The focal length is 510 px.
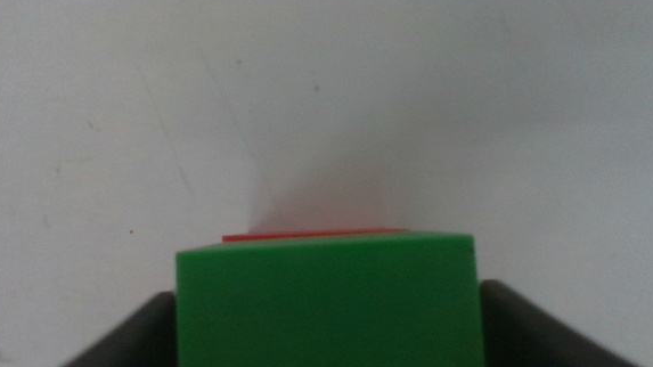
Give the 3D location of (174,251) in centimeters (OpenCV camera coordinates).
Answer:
(-5.3, 2.4, 18.0)

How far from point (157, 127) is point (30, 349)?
0.295ft

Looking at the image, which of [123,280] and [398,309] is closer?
[398,309]

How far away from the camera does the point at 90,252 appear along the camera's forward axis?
180mm

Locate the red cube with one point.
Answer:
(312,233)

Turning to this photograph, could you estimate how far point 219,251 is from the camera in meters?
0.082

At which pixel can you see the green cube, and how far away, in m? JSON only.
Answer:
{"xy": [327, 316], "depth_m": 0.082}

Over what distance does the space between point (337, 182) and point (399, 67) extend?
0.155 ft

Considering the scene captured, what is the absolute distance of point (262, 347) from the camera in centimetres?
8.1

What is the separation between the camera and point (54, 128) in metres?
0.183

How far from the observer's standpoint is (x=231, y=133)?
0.184 meters

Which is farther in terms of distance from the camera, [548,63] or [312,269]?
[548,63]

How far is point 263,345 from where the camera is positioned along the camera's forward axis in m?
0.081

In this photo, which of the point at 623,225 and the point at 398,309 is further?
the point at 623,225

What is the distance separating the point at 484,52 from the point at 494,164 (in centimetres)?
4.0

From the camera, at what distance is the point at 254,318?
0.081 metres

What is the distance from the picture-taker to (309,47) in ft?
0.613

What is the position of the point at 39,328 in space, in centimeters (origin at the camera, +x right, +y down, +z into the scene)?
(-10.1, 5.1, 17.9)

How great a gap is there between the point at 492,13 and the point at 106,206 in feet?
0.507
